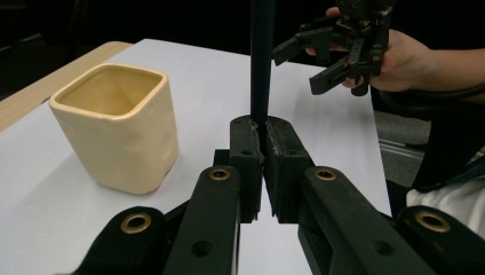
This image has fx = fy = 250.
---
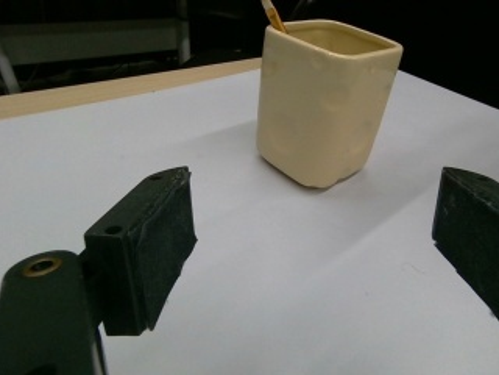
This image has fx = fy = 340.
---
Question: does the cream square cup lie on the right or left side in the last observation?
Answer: right

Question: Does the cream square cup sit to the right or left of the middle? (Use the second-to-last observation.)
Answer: left

